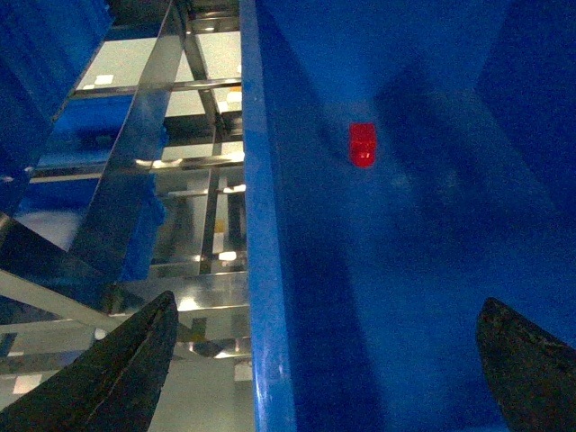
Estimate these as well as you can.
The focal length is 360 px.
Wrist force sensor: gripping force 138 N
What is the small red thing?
A small red block.
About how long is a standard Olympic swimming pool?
An Olympic swimming pool is 50 metres long.
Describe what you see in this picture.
Two dark gripper fingers reach in over a blue bin with a small item lying in it, next to a metal frame and part of another blue container.
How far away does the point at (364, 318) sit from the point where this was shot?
34.6 cm
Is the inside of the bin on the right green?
No, it's blue.
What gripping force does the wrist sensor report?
138 N
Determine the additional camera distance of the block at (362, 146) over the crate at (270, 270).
26.0 cm
